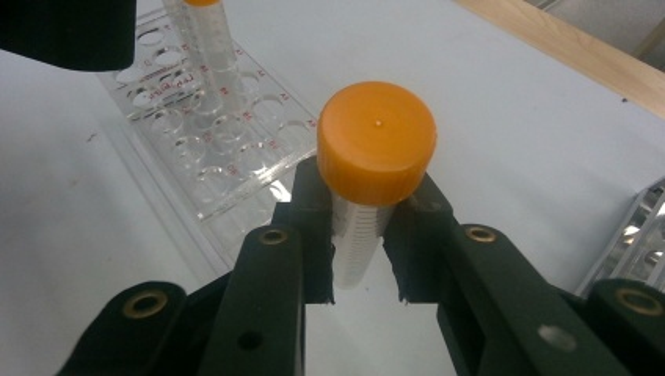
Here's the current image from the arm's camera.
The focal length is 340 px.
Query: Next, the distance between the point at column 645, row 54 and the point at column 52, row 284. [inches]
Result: 70.1 inches
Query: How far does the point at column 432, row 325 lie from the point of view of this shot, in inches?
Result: 7.7 inches
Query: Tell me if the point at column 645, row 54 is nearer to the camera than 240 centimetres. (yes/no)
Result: Yes
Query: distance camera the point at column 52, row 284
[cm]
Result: 20.1 centimetres
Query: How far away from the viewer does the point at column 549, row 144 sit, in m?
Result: 0.267 metres
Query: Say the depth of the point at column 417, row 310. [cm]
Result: 20.0 centimetres
